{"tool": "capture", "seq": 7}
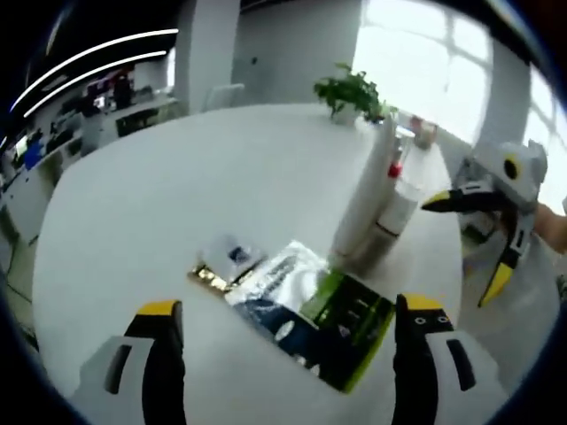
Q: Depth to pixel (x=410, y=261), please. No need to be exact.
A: roughly 24 cm
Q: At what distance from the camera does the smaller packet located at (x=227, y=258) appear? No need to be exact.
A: roughly 22 cm
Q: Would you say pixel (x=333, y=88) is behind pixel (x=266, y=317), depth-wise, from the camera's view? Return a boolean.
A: true
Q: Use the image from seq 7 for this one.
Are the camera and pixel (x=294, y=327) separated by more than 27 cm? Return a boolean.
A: false
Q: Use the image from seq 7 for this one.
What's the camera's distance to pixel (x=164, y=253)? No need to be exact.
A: roughly 20 cm
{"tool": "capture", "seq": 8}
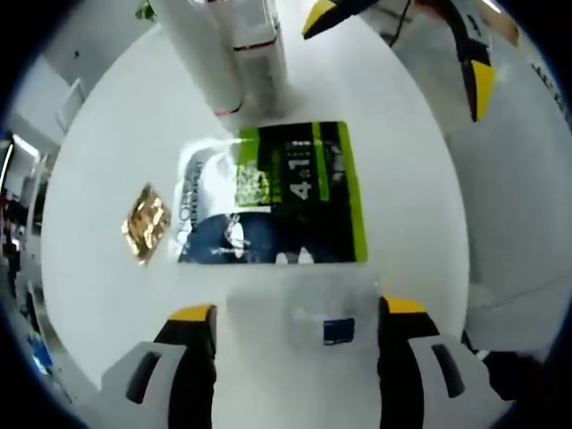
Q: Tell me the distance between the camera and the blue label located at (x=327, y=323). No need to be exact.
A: roughly 12 cm
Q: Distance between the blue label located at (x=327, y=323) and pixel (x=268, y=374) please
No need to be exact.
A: roughly 7 cm
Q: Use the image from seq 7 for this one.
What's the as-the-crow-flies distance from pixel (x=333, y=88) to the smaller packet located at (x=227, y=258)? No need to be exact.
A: roughly 94 cm
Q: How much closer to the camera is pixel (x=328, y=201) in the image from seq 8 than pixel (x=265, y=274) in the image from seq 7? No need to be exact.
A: 7 cm
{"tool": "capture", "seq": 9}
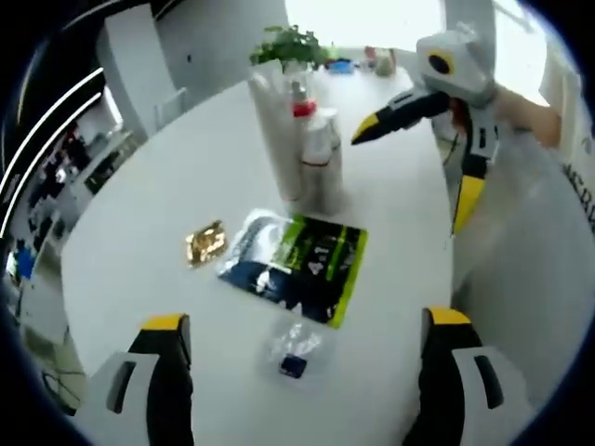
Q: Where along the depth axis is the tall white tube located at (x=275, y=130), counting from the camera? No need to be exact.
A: roughly 16 cm
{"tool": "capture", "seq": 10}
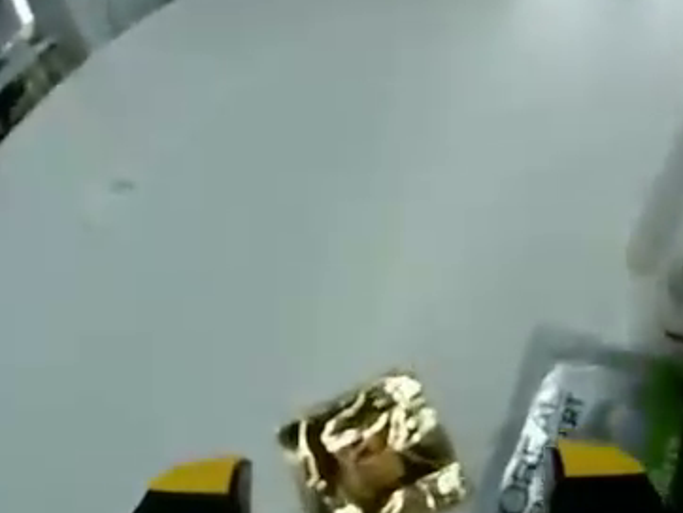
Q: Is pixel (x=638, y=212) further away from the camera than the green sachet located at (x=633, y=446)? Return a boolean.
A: true
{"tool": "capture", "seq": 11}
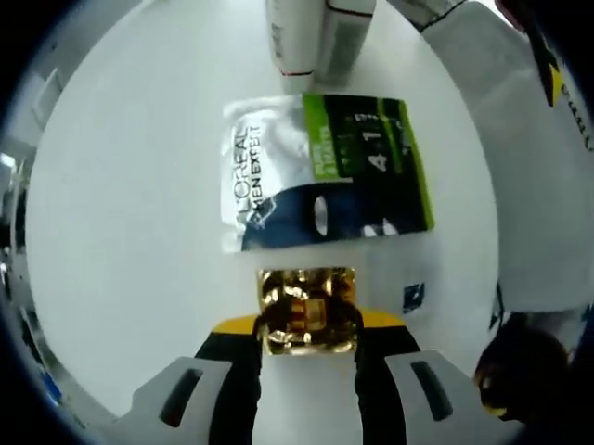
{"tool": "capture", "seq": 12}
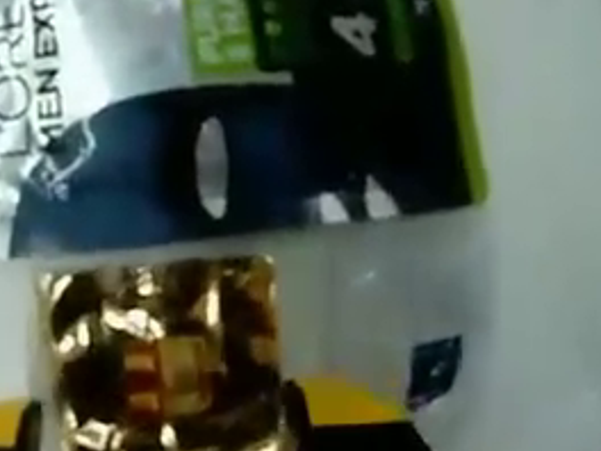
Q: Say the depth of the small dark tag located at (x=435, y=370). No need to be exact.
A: roughly 15 cm
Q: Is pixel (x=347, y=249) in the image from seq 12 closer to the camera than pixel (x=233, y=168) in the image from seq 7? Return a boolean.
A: true
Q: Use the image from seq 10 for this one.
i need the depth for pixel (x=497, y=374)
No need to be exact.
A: roughly 15 cm
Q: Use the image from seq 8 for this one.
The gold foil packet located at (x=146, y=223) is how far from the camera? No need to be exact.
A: roughly 15 cm
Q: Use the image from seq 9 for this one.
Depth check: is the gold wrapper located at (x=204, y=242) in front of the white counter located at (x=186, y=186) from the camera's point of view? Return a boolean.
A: true
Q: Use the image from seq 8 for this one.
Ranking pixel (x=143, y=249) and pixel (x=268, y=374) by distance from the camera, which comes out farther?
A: pixel (x=143, y=249)
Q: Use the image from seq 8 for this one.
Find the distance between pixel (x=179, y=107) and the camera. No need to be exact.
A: roughly 18 cm
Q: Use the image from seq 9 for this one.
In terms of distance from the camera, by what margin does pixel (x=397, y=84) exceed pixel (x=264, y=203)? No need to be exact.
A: roughly 42 cm
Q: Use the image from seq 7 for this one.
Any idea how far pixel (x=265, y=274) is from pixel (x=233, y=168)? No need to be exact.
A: roughly 26 cm
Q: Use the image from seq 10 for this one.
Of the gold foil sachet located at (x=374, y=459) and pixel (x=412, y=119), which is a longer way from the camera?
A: pixel (x=412, y=119)
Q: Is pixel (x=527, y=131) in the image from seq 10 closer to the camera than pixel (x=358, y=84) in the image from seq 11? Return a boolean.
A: false
